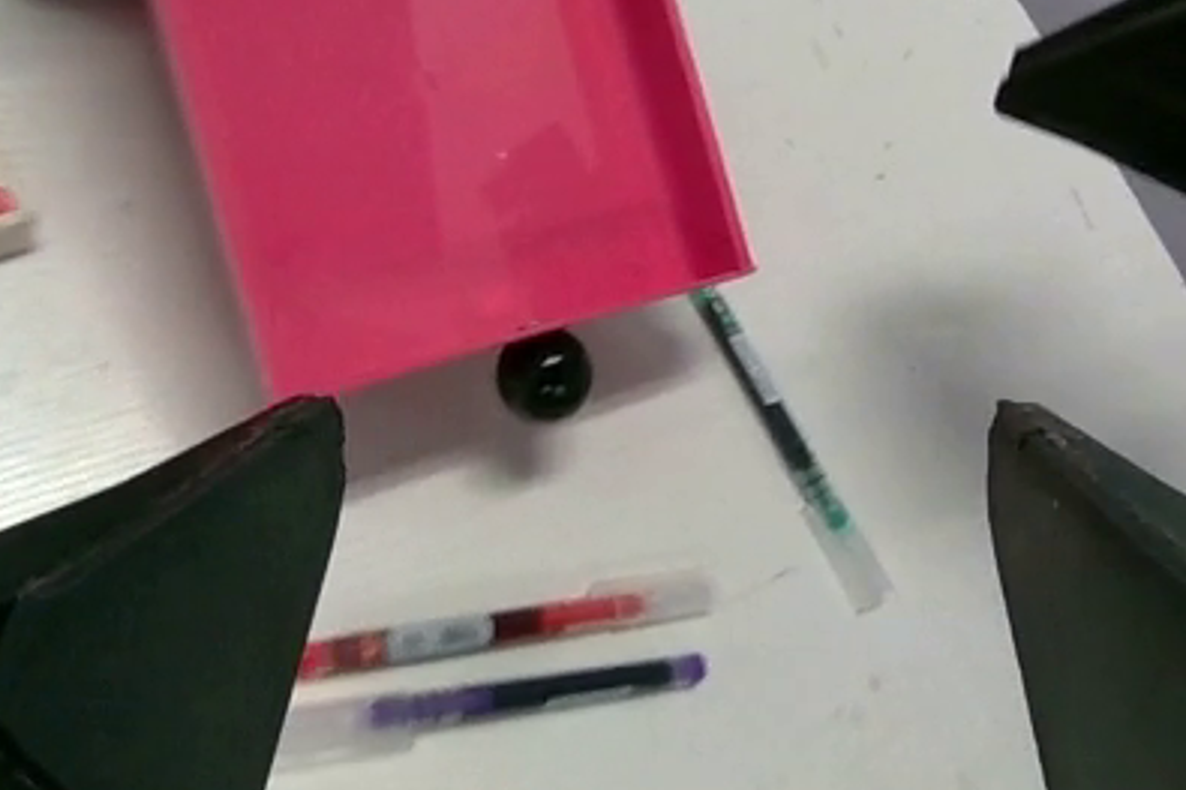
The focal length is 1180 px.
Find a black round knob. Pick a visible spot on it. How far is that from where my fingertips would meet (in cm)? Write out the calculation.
Where the fingertips would meet: pixel (658, 426), depth ≈ 14.9 cm
Black round knob: pixel (547, 370), depth ≈ 35.8 cm
Ahead = object depth - fingertip depth = 35.8 - 14.9 = 20.9 cm
Right of the fingertips ≈ -4.1 cm
Down from the fingertips ≈ 0.7 cm
Distance = √(ahead² + right² + down²) = √(20.9² + (-4.1)² + 0.7²) = 21.3 cm
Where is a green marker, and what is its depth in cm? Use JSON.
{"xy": [854, 566], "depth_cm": 44.5}
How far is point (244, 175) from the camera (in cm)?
33.5
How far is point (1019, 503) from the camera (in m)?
0.133
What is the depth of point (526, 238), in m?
0.391
